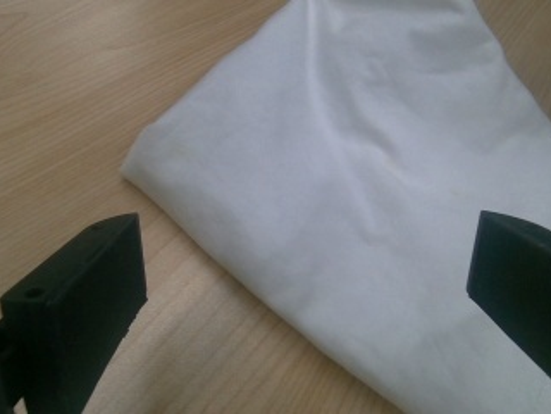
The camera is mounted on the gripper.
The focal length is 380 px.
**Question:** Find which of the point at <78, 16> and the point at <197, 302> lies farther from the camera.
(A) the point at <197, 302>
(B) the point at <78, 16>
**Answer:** B

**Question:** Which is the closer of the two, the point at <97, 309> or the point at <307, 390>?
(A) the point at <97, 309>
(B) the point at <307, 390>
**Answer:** A

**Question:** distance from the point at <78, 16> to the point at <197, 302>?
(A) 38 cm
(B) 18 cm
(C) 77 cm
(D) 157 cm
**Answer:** B

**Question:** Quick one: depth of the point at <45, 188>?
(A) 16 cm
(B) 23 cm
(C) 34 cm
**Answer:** A

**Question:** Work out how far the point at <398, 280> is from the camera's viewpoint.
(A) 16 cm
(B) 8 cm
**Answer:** A

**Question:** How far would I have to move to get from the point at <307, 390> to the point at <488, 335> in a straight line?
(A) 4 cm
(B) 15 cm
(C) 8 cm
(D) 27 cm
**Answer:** C

